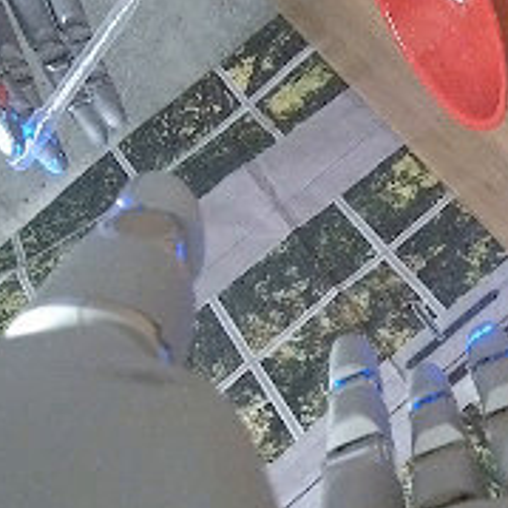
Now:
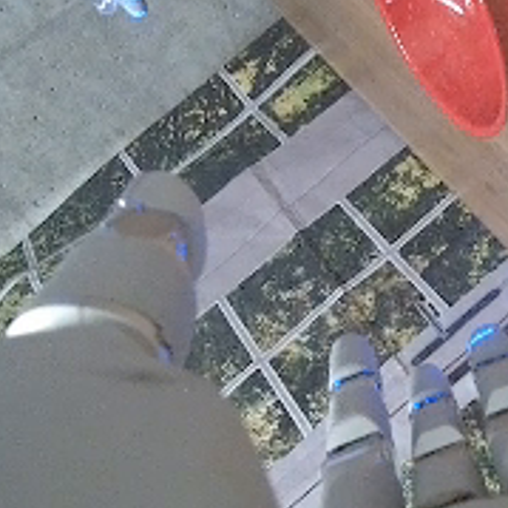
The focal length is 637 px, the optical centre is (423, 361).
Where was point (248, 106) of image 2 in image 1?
[244, 103]
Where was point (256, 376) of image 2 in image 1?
[247, 377]
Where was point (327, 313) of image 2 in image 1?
[321, 314]
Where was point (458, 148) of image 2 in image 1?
[456, 145]
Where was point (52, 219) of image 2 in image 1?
[43, 216]
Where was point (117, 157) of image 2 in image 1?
[110, 154]
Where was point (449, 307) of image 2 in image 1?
[446, 309]
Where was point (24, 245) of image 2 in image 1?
[13, 242]
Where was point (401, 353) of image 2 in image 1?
[396, 355]
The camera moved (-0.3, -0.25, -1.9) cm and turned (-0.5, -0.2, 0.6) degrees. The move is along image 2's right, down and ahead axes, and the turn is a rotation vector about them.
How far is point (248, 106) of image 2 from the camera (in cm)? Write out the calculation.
In image 1: (244, 103)
Lens distortion: small, but non-square pixels can throw off triangulation
Depth ≈ 97.0 cm
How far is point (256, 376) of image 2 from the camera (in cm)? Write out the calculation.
In image 1: (247, 377)
Lens distortion: small
Corrected for the turn = (247, 377) rotated by (0.5, 0.2, -0.6) degrees = (250, 373)
Parallax in x = 250 - 256 = -6 px, too small to triangulate
Depth ≈ 74.4 cm
